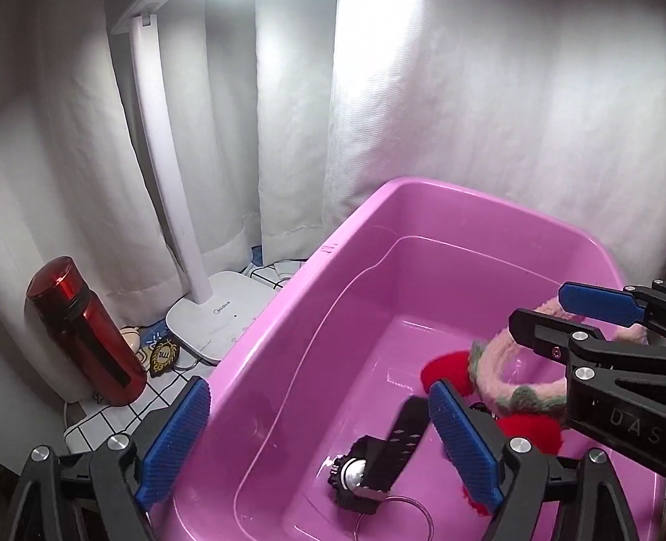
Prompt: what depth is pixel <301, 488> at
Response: Approximately 227 millimetres

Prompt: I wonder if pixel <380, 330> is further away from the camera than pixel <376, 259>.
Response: Yep

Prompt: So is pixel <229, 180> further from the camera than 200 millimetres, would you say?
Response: Yep

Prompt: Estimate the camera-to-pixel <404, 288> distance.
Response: Approximately 369 millimetres

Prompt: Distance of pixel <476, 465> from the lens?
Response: Approximately 65 millimetres

